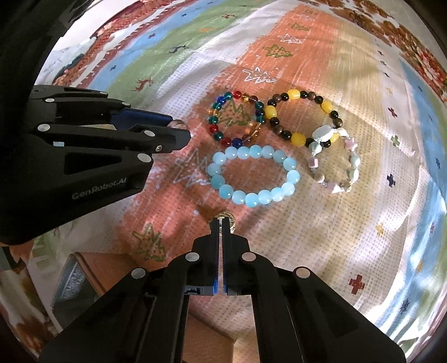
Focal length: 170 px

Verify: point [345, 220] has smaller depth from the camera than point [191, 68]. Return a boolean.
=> true
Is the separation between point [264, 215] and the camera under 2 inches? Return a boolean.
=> false
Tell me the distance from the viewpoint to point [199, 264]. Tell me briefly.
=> It's roughly 3 inches from the lens.
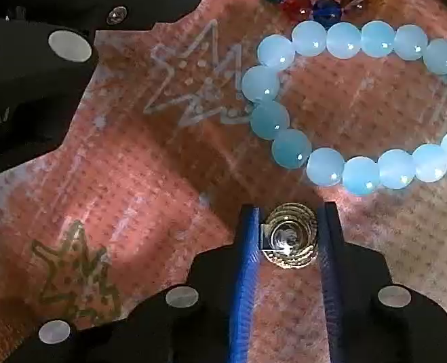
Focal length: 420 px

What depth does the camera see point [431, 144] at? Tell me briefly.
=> Its depth is about 4 inches.
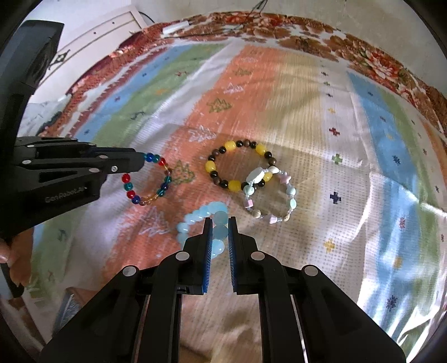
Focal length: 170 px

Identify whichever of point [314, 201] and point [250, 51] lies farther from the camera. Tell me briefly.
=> Point [250, 51] is the more distant one.
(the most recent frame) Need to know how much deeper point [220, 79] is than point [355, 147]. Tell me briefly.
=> 4 inches farther.
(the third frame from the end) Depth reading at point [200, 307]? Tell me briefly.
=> Estimated at 5 inches.
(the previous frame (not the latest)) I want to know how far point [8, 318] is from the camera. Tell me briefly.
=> Looks like 5 inches.
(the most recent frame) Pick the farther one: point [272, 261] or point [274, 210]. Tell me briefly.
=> Point [274, 210] is further away.
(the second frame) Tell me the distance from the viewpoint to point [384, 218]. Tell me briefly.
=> Around 5 inches.
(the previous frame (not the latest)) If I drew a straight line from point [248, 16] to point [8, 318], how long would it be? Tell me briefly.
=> I get 6 inches.
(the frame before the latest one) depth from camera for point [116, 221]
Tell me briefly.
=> 5 inches, roughly.
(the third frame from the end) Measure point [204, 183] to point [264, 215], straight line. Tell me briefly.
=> Approximately 2 inches.
